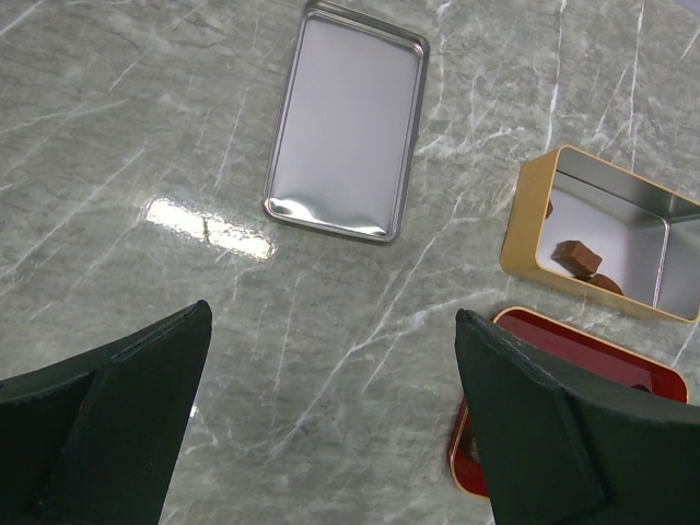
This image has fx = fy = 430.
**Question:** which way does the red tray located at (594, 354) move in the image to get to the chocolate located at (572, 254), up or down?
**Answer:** up

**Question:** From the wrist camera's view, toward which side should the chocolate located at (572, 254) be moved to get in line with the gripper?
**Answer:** left

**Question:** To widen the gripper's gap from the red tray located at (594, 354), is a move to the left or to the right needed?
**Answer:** left

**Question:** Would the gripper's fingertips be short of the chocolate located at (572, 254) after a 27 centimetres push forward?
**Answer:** no

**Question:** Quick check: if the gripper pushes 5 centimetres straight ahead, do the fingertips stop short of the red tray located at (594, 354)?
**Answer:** yes

